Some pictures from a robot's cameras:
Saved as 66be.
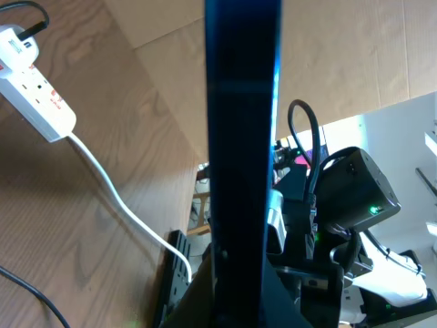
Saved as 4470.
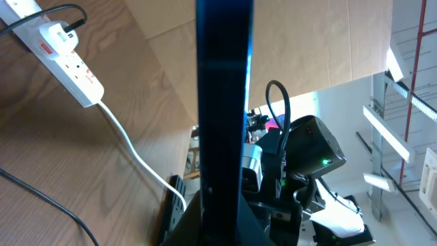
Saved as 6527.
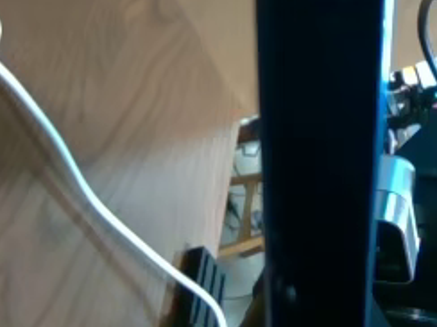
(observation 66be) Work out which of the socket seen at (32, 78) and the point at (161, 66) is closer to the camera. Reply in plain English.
Going with the socket seen at (32, 78).

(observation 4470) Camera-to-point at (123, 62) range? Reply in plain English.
That's 0.607 meters.

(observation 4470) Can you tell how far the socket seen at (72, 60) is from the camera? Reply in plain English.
0.404 meters or so.

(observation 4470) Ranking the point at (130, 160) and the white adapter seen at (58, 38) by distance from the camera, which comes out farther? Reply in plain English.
The point at (130, 160) is the farther one.

